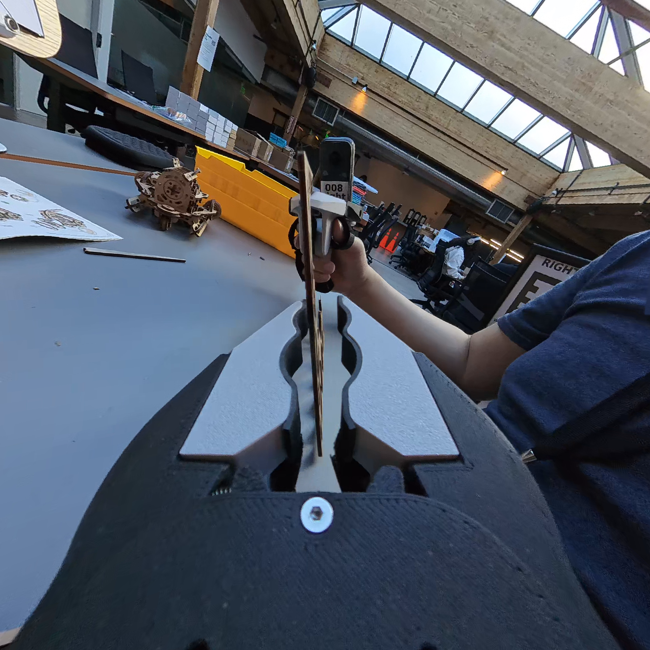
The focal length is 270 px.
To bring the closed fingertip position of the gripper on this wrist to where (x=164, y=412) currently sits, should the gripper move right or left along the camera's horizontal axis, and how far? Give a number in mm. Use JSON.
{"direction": "left", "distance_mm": 43}

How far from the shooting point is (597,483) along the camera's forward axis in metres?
0.18

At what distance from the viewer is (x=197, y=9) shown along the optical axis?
3.39 meters

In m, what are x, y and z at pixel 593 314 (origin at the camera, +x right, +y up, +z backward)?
(0.256, 0.010, -0.260)

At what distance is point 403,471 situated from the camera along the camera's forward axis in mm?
63

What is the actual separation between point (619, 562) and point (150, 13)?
22.922 feet

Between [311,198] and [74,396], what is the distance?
0.22 m

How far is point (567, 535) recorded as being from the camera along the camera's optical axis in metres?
0.18

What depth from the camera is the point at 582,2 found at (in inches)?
140.44

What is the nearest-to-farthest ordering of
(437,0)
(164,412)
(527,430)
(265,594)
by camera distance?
(265,594)
(164,412)
(527,430)
(437,0)

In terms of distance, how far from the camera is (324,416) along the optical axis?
231 mm

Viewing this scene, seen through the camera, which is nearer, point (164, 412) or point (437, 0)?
point (164, 412)

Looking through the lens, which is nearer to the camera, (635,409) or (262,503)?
(262,503)

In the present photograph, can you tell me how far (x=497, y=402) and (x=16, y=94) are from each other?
5.27 meters

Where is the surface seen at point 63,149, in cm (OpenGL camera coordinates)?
(-44.7, 30.0, -46.6)

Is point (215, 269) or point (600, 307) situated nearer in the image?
point (600, 307)

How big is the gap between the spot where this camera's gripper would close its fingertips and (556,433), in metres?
0.22

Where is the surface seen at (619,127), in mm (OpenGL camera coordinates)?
(3603, 2415, -3334)

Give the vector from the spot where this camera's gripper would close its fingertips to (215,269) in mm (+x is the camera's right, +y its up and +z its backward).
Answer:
(-145, 59, -208)

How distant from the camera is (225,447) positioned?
66 mm

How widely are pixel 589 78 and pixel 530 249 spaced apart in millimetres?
4379

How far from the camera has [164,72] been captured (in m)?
4.86

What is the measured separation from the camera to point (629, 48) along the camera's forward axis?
12.363 ft

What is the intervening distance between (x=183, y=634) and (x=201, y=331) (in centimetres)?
23.0

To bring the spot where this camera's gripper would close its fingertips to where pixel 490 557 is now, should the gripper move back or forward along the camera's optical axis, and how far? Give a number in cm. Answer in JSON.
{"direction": "back", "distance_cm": 10.8}

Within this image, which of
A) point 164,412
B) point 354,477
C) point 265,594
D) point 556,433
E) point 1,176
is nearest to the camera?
point 265,594

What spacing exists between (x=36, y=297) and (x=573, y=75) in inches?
206.90
